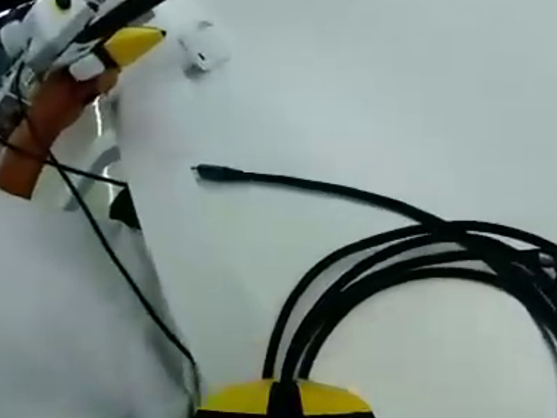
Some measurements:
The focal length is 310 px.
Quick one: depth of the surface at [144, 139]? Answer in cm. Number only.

24.0

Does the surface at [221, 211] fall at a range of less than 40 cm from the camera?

Yes.

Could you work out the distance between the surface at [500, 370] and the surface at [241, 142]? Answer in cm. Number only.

18.6

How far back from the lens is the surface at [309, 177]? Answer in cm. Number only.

16.2

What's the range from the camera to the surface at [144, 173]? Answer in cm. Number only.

21.8

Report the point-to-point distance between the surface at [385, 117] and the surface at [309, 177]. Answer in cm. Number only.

5.7

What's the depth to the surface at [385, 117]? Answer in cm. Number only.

16.3

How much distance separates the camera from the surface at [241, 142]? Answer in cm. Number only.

19.2

